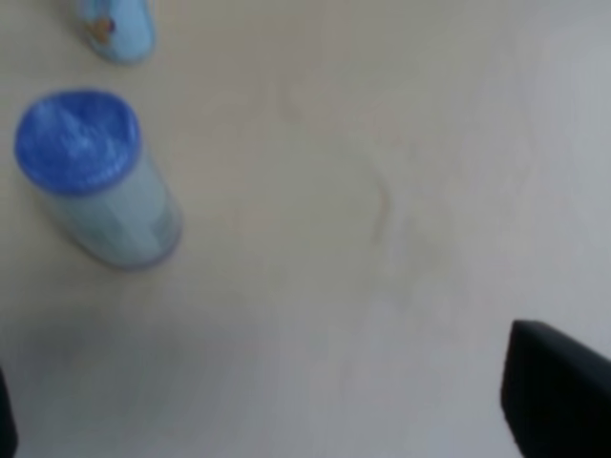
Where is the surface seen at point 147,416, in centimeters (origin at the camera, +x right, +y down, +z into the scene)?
(-10.1, 10.8, 36.5)

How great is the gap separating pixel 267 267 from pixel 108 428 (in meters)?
0.141

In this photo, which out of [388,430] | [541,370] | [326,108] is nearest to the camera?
[541,370]

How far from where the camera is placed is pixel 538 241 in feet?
1.321

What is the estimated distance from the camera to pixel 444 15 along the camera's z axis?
475mm

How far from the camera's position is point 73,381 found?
0.373 metres

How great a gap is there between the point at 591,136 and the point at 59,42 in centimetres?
41.5

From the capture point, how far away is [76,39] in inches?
18.58

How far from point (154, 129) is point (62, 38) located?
11.7 centimetres

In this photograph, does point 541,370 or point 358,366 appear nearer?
point 541,370

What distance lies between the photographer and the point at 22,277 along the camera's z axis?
15.71 inches

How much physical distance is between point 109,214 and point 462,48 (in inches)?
11.83

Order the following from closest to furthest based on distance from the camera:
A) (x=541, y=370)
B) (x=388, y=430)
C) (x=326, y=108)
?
(x=541, y=370) < (x=388, y=430) < (x=326, y=108)

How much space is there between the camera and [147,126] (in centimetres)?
44.1

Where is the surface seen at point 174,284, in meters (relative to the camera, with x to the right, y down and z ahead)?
(-0.092, 0.029, 0.395)

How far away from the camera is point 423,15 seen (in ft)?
1.561

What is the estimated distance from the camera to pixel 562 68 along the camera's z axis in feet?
1.493

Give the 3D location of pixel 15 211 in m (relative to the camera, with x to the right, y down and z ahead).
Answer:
(-0.208, -0.021, 0.417)

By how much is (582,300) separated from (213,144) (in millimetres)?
278

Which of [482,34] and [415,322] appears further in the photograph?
[482,34]

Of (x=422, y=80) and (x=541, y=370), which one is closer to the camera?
(x=541, y=370)

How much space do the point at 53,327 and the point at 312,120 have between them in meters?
0.231

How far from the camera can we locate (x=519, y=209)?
1.351 ft
